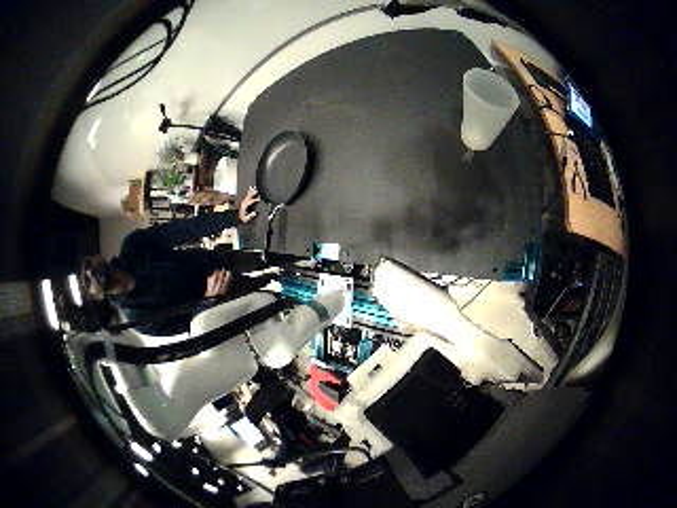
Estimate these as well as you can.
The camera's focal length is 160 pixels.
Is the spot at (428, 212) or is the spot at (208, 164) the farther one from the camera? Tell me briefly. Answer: the spot at (208, 164)
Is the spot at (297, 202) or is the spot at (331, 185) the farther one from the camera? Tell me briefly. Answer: the spot at (297, 202)
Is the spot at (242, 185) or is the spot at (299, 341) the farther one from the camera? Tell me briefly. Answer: the spot at (242, 185)
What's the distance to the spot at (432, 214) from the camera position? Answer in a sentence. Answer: That's 0.306 m.
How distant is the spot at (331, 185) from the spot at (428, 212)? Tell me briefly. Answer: Straight line: 0.262 m.
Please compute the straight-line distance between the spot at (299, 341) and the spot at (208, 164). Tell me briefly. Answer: Best guess: 1.571 m.
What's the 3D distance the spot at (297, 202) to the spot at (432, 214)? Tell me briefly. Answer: ~0.391 m
